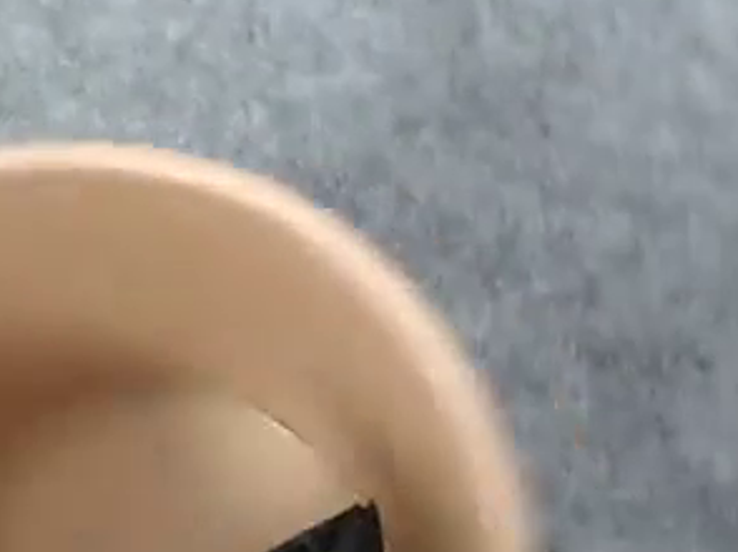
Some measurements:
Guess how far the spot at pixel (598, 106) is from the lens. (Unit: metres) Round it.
0.19 metres
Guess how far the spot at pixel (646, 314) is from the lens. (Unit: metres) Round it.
0.18 metres
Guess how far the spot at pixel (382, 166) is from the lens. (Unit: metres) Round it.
0.19 metres
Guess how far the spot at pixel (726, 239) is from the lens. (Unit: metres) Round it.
0.18 metres
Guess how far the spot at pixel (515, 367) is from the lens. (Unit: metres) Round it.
0.18 metres
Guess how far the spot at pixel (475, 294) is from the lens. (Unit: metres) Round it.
0.18 metres
